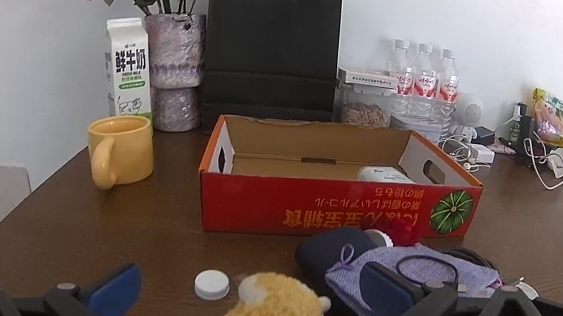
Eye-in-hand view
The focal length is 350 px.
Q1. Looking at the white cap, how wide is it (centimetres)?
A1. 3.0 centimetres.

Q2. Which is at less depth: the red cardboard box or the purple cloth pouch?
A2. The purple cloth pouch.

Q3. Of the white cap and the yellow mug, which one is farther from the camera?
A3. The yellow mug.

